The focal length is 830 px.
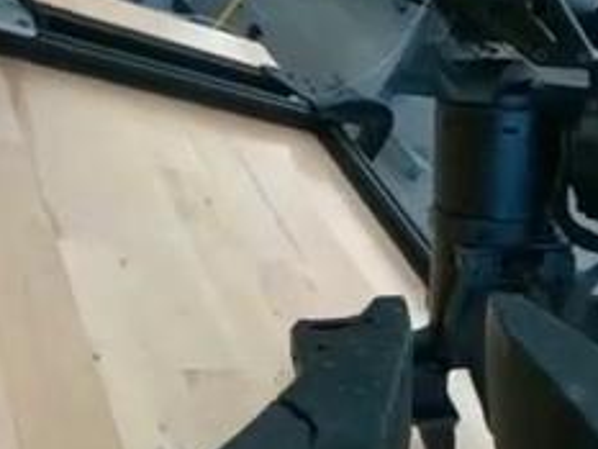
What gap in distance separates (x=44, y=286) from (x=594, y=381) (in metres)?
0.41

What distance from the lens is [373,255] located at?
66.1 cm

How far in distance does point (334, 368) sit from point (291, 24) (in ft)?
12.85

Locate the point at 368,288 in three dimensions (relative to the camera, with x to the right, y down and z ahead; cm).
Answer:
(5.2, 4.7, 61.4)

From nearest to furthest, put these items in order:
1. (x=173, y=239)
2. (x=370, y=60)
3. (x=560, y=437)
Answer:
(x=560, y=437)
(x=173, y=239)
(x=370, y=60)

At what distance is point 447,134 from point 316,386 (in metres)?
0.28

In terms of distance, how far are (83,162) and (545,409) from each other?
514 mm

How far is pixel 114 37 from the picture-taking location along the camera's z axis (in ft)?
2.32

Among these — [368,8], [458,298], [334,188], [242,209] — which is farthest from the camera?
[368,8]

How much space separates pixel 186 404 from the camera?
1.410ft

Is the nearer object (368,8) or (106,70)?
(106,70)

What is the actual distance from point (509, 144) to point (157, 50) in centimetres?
47.1

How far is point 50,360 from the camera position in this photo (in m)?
0.41

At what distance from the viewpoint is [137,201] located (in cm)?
55.7

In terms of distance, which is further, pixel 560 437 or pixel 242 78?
pixel 242 78

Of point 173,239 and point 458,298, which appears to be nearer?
point 458,298

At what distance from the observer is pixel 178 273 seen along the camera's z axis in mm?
516

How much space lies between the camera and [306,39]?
380.8cm

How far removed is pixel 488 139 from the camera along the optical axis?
1.083 ft

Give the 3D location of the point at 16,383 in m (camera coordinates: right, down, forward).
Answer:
(-0.126, 0.071, 0.388)

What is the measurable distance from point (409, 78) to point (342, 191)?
1.226 feet

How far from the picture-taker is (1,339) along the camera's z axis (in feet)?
1.33

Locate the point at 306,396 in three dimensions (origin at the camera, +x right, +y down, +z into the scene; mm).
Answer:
(1, 15, 75)
